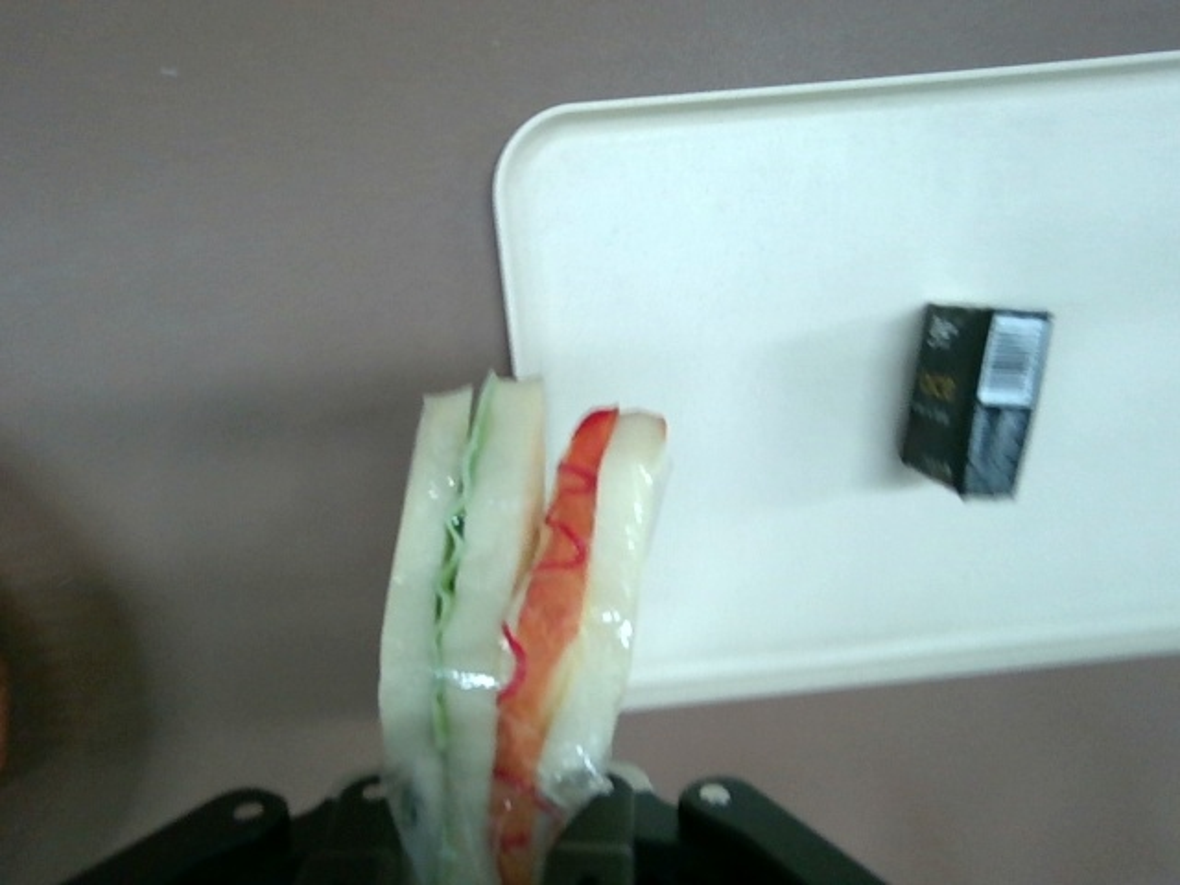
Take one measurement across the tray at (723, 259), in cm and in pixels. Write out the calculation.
True size ≈ 27.5 cm
Opposite edges: (833, 84), (884, 681)
Size in the image = √((884 − 833)² + (681 − 84)²) = 599 px
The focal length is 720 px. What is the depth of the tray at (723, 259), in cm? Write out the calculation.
Depth = focal length × true size ÷ size in the image = 720 × 27.5 ÷ 599 = 33.1 cm
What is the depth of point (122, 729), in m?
0.34
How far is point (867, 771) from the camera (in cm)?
36.6
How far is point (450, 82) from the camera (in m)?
0.28
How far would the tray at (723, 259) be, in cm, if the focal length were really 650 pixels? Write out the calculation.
Depth = focal length × true size ÷ size in the image = 650 × 27.5 ÷ 599 = 29.8 cm
